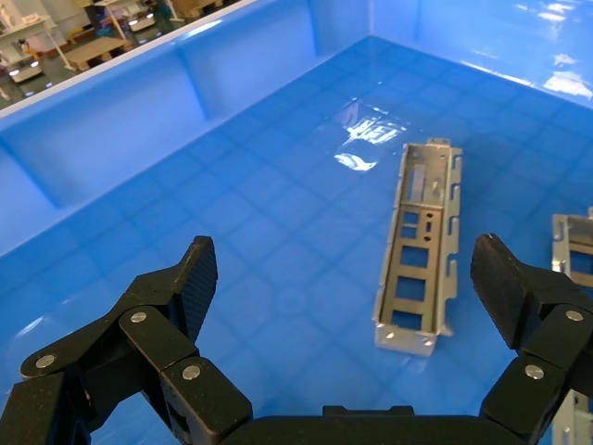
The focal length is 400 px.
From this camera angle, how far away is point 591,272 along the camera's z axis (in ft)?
0.630

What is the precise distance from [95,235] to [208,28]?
0.504 ft

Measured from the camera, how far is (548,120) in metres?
0.270

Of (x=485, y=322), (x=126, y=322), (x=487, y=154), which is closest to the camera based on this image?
(x=126, y=322)

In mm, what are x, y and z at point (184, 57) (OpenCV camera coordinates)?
(-73, -109, 271)

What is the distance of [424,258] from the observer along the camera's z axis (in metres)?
0.211

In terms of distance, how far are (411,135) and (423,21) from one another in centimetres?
11.7

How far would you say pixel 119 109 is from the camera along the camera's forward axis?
261 mm

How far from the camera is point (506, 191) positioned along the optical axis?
0.236 m

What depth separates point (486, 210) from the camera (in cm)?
23.0

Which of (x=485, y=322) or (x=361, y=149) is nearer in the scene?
(x=485, y=322)

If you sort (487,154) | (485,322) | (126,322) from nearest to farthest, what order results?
(126,322) → (485,322) → (487,154)

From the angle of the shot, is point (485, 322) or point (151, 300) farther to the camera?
point (485, 322)

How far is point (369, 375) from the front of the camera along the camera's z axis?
0.182 metres

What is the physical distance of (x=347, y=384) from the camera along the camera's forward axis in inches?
7.10

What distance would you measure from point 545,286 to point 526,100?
0.737 feet

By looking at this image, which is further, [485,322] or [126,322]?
[485,322]

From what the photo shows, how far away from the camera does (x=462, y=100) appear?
29.7 centimetres

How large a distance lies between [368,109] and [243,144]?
9.8 cm

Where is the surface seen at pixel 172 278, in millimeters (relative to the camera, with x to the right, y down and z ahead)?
(-38, 17, 127)

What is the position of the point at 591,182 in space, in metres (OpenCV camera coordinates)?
(0.177, -0.024, 0.231)

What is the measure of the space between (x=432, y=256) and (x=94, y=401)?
164 mm
